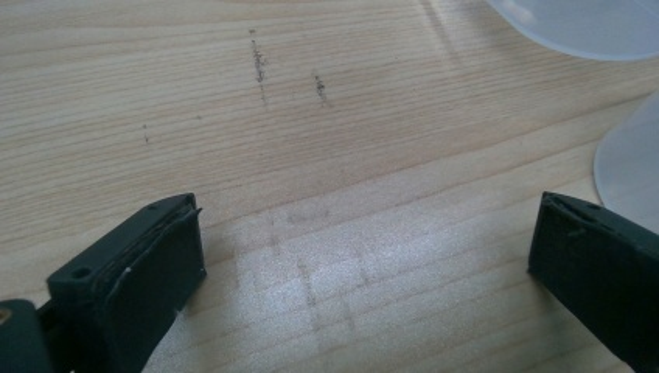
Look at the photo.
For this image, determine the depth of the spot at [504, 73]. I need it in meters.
Approximately 0.130 m.
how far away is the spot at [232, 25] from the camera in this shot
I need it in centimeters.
It's roughly 14.2 cm from the lens.
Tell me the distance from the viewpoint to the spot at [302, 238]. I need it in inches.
It's 4.0 in away.
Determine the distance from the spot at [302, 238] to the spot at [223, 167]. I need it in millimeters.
Around 37 mm, point to point.
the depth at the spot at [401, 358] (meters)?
Close to 0.088 m.
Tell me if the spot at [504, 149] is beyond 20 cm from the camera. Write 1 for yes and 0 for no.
0
